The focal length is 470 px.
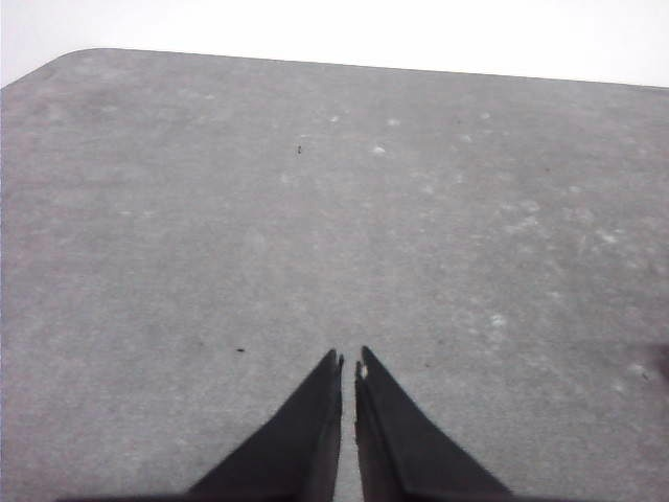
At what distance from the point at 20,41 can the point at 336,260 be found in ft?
2.156

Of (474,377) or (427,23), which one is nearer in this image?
(474,377)

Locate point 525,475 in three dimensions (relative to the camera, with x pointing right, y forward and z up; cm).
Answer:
(7.9, 21.3, -10.0)

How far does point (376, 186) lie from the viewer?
0.412m

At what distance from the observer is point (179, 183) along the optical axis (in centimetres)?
39.3

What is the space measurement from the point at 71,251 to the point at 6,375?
0.332ft

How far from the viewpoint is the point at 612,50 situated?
26.47 inches

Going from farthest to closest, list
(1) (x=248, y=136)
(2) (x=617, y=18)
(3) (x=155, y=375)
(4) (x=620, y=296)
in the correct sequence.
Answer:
(2) (x=617, y=18)
(1) (x=248, y=136)
(4) (x=620, y=296)
(3) (x=155, y=375)

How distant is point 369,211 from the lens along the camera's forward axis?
38.0 cm

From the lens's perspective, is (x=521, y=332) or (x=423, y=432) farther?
(x=521, y=332)

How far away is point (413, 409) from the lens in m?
0.093

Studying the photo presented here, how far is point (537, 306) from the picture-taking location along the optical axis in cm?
30.2

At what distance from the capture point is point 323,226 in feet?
1.176

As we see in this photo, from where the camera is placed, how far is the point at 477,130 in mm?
526

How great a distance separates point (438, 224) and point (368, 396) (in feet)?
0.939

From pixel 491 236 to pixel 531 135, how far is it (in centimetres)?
22.0

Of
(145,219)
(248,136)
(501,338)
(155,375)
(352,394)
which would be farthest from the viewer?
(248,136)

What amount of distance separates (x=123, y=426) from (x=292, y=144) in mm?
314

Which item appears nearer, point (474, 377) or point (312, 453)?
point (312, 453)

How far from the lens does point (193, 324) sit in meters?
0.270

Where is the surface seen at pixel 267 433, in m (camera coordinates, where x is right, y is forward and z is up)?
(-0.014, 0.083, -0.032)

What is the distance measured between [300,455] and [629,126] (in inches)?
24.43

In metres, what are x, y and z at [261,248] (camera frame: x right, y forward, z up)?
(-0.060, 0.331, 0.001)
